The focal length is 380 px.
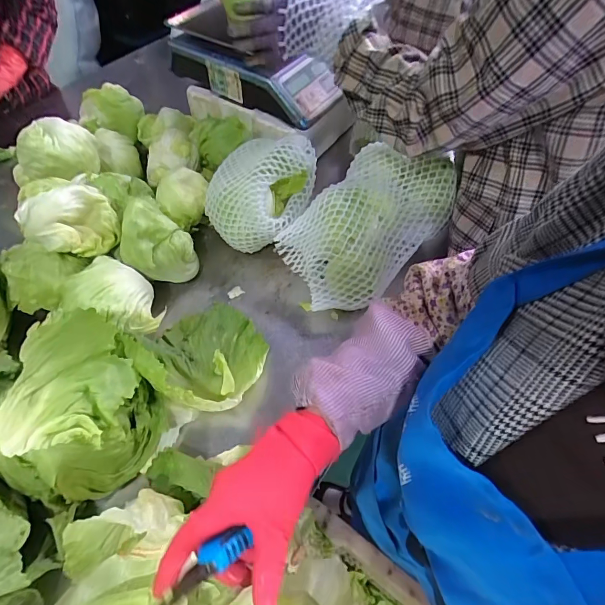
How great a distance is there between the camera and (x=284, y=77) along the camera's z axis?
0.72m

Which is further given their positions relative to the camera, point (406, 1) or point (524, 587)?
point (406, 1)

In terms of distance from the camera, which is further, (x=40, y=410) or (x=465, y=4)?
(x=465, y=4)

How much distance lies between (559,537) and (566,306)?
124 millimetres

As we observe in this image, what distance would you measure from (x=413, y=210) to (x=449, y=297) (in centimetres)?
33.5

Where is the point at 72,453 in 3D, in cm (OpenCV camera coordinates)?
(-24.9, 16.4, 41.5)

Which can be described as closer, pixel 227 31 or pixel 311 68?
pixel 227 31

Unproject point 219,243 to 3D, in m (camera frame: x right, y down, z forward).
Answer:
(-0.161, -0.115, 0.745)

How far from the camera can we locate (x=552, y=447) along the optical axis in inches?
8.38

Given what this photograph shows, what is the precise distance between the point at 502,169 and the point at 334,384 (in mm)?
459

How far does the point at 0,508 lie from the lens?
38.9 cm

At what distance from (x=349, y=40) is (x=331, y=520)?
0.74 meters

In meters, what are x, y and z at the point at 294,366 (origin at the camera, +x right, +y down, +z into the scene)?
(-0.013, 0.100, 0.594)

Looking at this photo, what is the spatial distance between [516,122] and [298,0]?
1.308 ft

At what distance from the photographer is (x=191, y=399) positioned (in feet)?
1.66

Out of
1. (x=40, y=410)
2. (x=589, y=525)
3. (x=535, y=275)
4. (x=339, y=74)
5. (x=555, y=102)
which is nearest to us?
(x=589, y=525)

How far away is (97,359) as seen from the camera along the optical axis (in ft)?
1.53

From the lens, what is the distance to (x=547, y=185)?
543 mm

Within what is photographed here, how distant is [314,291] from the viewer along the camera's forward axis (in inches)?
24.30

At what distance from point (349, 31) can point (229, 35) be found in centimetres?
21.0

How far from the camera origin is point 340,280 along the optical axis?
0.61 meters

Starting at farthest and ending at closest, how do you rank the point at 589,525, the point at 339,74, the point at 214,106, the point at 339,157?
the point at 339,157, the point at 214,106, the point at 339,74, the point at 589,525

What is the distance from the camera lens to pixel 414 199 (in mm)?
650
